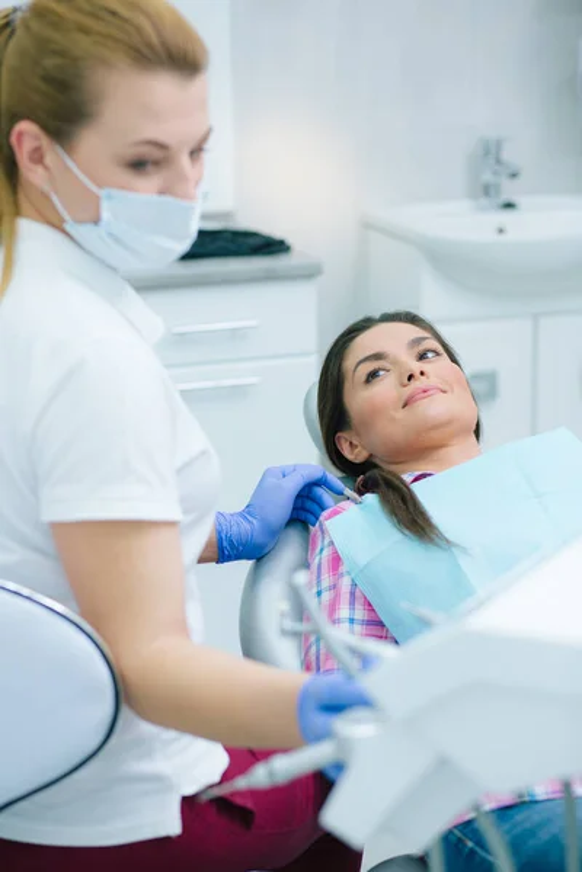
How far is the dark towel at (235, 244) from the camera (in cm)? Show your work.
Endpoints: (185, 254), (290, 248)
Real span ≈ 22.4 cm
Apparent span = sqrt((290 - 185)^2 + (254 - 248)^2) = 105 px
Focal length ≈ 1260 px
Depth = focal length * real span / apparent span = 1260 * 22.4 / 105 = 268.8 cm
